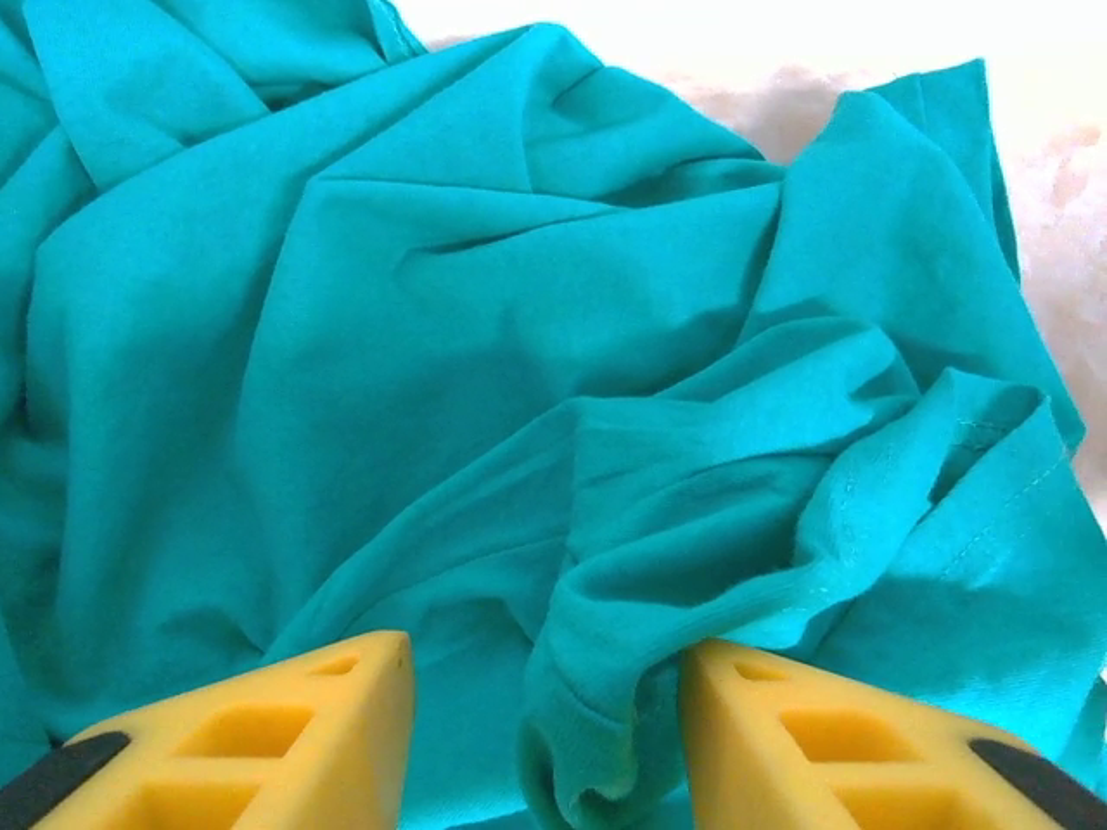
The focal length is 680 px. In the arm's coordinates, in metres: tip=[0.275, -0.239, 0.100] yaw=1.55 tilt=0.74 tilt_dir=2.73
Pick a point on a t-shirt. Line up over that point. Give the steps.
T-shirt: pixel (606, 692)
Going straight down, the gripper lands at: (547, 669)
Error right in the picture ≈ 0.004 m
Error up in the picture ≈ -0.002 m
Picture right, in the arm's axes = (cos(yaw), sin(yaw)) = (cos(1.55), sin(1.55)) = (0.021, 1.000)
Picture up, in the arm's axes = (-sin(yaw), cos(yaw)) = (-1.000, 0.021)
Move = error right * picture right + error up * picture up = 0.004 * (0.021, 1.000) + (-0.002) * (-1.000, 0.021) = (0.002, 0.004) m
Target = tip + move = (0.275, -0.239) + (0.002, 0.004) = (0.277, -0.235) m
Length of the move = sqrt(0.002^2 + 0.004^2) = 0.004 m
Lined up to begin with (within 0.02 m)? 0.004 < 0.02, so yes
